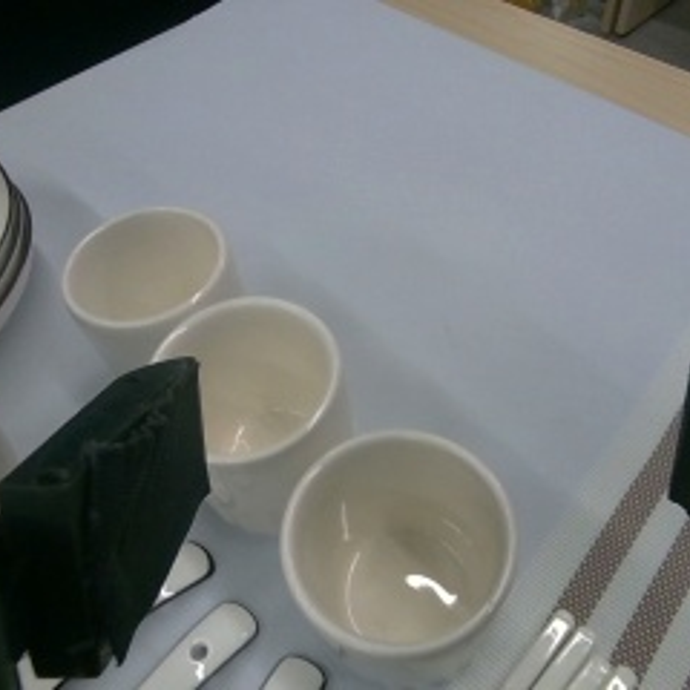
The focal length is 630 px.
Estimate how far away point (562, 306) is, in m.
0.29
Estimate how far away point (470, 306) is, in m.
0.30
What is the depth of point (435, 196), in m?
0.34
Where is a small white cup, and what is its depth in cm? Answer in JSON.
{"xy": [398, 527], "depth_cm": 22.2}
